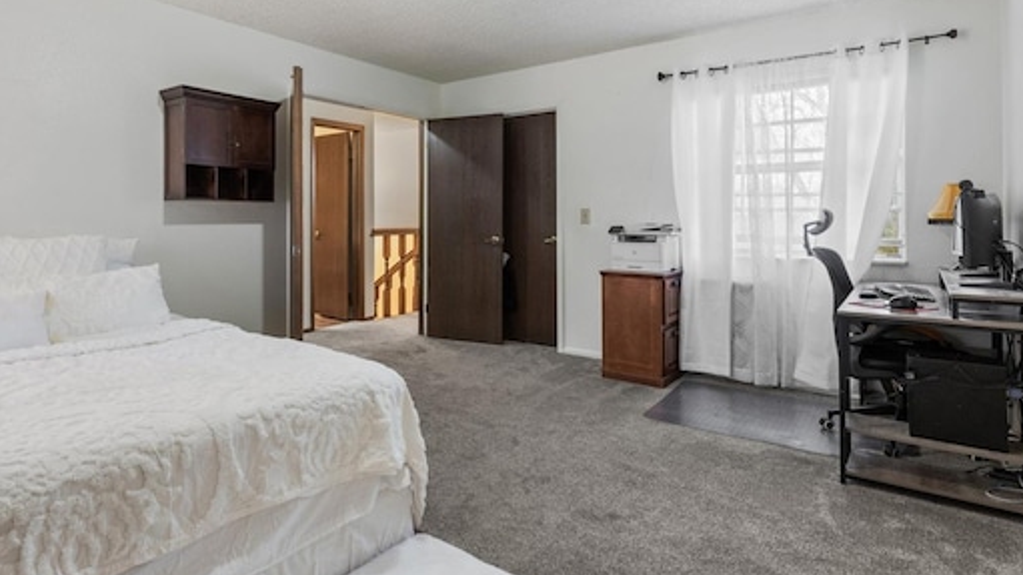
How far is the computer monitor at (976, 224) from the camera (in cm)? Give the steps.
Edge pixels: (968, 180), (968, 269)
Real span ≈ 38.1 cm
Span in the image = 269 − 180 = 89 px
Focal length ≈ 580 px
Depth = focal length × real span ÷ span in the image = 580 × 38.1 ÷ 89 = 248.3 cm
